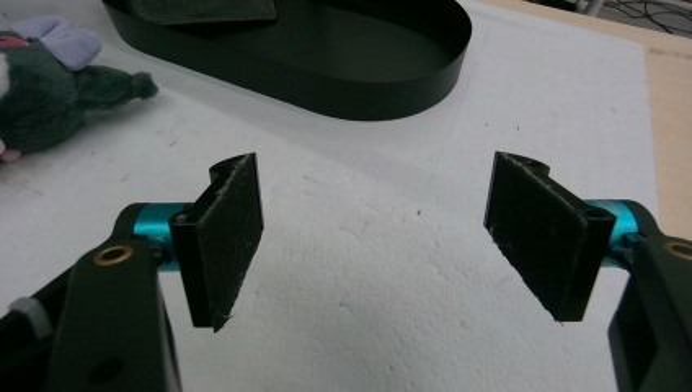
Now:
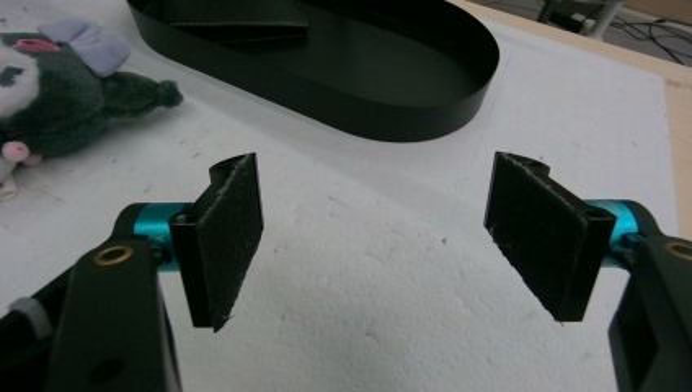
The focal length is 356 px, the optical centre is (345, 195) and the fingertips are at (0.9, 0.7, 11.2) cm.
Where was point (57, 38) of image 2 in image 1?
[28, 34]
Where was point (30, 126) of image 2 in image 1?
[3, 120]
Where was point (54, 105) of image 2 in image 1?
[25, 98]
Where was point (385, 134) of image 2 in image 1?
[361, 114]
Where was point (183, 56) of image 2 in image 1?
[157, 49]
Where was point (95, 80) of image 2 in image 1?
[67, 74]
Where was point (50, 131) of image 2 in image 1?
[24, 125]
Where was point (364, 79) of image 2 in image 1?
[340, 61]
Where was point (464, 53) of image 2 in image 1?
[438, 30]
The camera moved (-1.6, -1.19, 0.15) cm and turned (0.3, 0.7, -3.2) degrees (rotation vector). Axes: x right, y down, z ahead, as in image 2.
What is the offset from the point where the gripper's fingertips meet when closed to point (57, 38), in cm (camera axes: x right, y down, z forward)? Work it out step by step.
In image 1: (28, 34)
Lens distortion: small
Corrected for the turn = (28, 34) rotated by (-0.3, -0.7, 3.2) degrees = (30, 17)
Parallax in x = 30 - 57 = -27 px
Pixels from centre = 30 - 345 = -315 px
Depth = (focal length * move right - pixels from centre * move ahead) / parallax = (356 * (-1.6) - (-315) * 0.15) / (-27) = (-569.6 - (-47.25)) / (-27) = -522.35 / (-27) = 19.3 cm
Right of the camera ≈ -15.7 cm
Down from the camera ≈ -8.7 cm
Offset = (right, down, depth) - fingertips = (-15.7, -8.7, 19.3) - (0.9, 0.7, 11.2) = (-16.6, -9.4, 8.1) cm
Between the fingers? no
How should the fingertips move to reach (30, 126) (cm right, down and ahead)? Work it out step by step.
In image 1: (3, 120)
Lens distortion: small
Corrected for the turn = (3, 120) rotated by (-0.3, -0.7, 3.2) degrees = (0, 102)
Parallax in x = 0 - 30 = -30 px
Pixels from centre = 0 - 345 = -345 px
Depth = (focal length * move right - pixels from centre * move ahead) / parallax = (356 * (-1.6) - (-345) * 0.15) / (-30) = (-569.6 - (-51.75)) / (-30) = -517.85 / (-30) = 17.3 cm
Right of the camera ≈ -15.5 cm
Down from the camera ≈ -3.4 cm
Offset = (right, down, depth) - fingertips = (-15.5, -3.4, 17.3) - (0.9, 0.7, 11.2) = (-16.4, -4.1, 6.1) cm
Between the fingers? no
